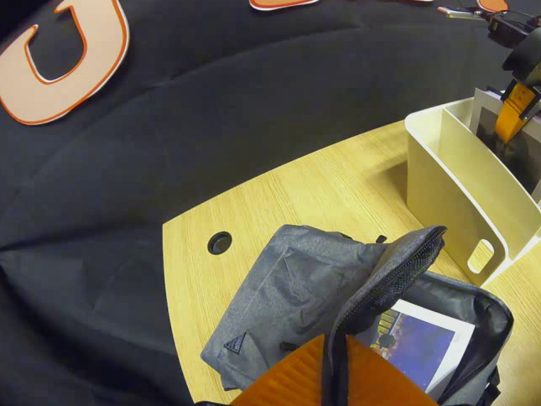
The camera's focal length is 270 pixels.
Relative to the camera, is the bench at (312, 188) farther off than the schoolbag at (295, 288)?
yes
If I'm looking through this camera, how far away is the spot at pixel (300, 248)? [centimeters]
about 43.3 centimeters
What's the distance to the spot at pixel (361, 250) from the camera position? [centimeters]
about 39.5 centimeters
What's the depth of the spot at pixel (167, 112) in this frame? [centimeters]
about 42.7 centimeters
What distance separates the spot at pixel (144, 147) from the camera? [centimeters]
about 46.3 centimeters
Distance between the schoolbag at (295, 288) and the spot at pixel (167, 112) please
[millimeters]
about 398 millimeters
